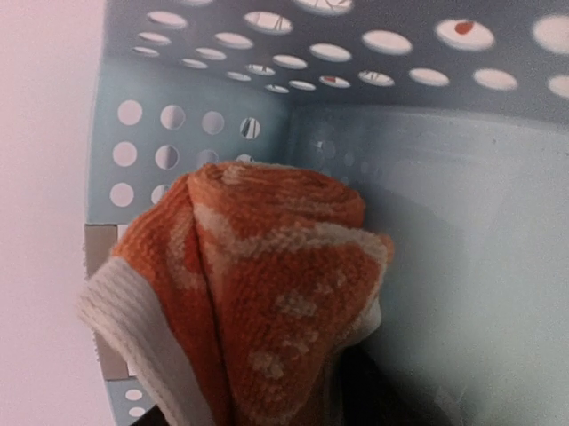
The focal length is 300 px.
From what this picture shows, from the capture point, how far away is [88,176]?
0.09 meters

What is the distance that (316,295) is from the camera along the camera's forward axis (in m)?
0.07

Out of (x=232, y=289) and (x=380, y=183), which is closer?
(x=232, y=289)

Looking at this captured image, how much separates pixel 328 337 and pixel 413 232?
0.04 m

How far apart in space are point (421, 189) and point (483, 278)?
0.03 meters

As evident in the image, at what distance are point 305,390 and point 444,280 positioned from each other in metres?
0.05

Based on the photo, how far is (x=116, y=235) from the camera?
99 mm

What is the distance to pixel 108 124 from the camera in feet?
0.29

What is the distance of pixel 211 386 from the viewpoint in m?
0.06

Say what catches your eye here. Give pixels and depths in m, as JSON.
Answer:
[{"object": "light blue basket", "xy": [463, 221], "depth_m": 0.067}]

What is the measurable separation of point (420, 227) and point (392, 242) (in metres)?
0.01

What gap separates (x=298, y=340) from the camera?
6.4 cm

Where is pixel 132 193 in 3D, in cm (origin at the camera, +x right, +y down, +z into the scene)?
(-5.3, -0.5, 9.8)

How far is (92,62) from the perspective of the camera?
5.03 inches

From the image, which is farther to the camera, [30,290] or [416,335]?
[30,290]

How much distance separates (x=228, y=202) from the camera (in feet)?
0.24

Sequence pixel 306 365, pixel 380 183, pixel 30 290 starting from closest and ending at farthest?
pixel 306 365
pixel 380 183
pixel 30 290

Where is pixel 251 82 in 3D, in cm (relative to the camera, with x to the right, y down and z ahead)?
(-1.0, -4.2, 9.4)
